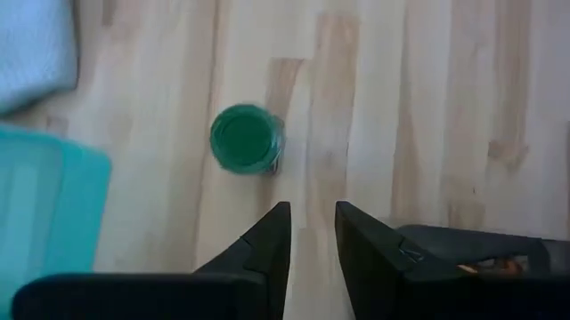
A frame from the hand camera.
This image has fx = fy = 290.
- Determine the left-right offset of the green cap from the fingertips.
- 4 centimetres left or so.
- how far ahead along the gripper direction is the pale grey cloth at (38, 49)
- About 20 centimetres along the axis.
- Which way is the pale grey cloth from the gripper, left or right?
- Pretty sure it's left.
- Seen from my wrist camera, is the pale grey cloth above or below my line, and how far?
- Estimate: 6 centimetres up.
